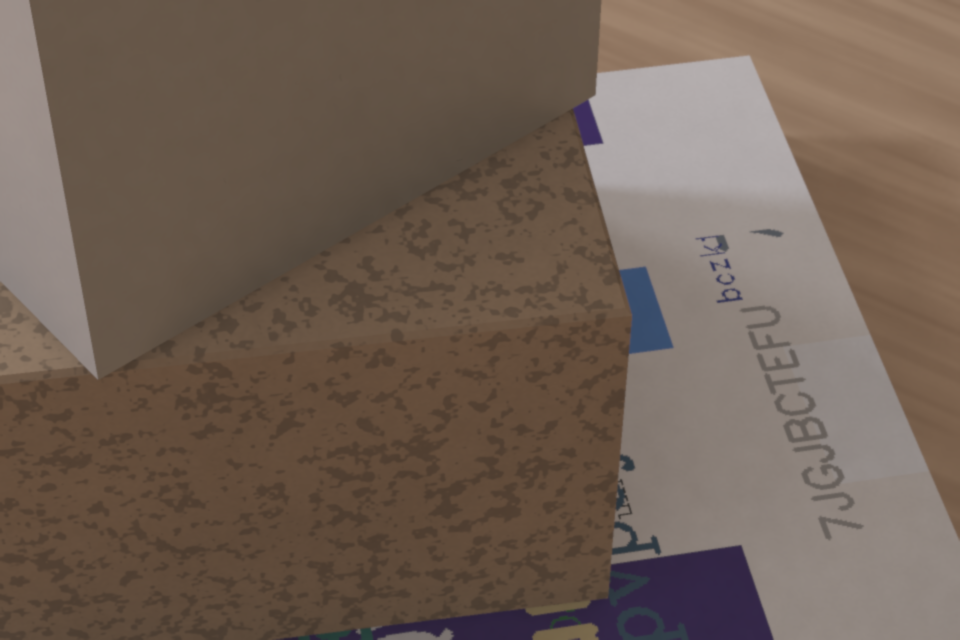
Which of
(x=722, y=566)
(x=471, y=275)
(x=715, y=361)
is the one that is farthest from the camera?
(x=715, y=361)

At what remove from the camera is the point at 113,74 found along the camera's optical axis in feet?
0.791

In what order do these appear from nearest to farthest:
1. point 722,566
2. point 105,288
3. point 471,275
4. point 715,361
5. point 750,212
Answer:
1. point 105,288
2. point 471,275
3. point 722,566
4. point 715,361
5. point 750,212

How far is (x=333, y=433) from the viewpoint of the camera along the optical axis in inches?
11.36

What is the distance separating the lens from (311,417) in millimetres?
285

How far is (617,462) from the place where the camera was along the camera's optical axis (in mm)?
302

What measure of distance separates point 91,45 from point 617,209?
0.166m

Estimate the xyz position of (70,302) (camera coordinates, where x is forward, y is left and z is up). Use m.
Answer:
(0.264, 0.051, 0.002)

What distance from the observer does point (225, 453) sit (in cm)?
28.8

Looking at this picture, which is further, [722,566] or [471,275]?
[722,566]

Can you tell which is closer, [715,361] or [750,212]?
[715,361]

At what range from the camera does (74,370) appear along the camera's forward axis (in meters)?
0.273

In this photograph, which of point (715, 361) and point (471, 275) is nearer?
point (471, 275)

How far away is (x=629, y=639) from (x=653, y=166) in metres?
0.107

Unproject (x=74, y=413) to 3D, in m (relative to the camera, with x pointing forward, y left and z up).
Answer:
(0.278, 0.053, -0.012)

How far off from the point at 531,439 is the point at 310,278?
0.039m

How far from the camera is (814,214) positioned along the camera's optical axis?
0.387m

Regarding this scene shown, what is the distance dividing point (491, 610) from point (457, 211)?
0.219 feet

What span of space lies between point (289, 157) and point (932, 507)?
12.9 cm

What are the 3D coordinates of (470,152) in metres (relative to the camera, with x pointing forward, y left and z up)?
(0.296, 0.001, 0.023)

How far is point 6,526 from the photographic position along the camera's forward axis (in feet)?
0.957

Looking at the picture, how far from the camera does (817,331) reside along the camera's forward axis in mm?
366
